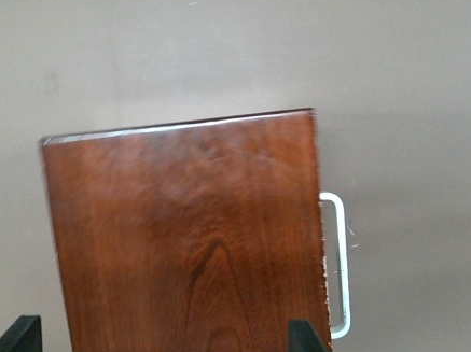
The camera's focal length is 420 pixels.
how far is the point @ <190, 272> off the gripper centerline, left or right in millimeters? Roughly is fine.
Right 8 mm
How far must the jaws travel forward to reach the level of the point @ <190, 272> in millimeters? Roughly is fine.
~231 mm
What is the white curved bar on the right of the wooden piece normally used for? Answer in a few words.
Gripping and pulling
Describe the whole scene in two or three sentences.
A glossy reddish-brown wooden piece with visible grain sits slightly tilted against a plain grey surface. A white handle sticks out from its right side, and the wood's right edge looks chipped. Two dark gripper fingers show at the bottom of the photo.
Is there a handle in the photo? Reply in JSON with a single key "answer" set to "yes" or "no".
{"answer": "yes"}
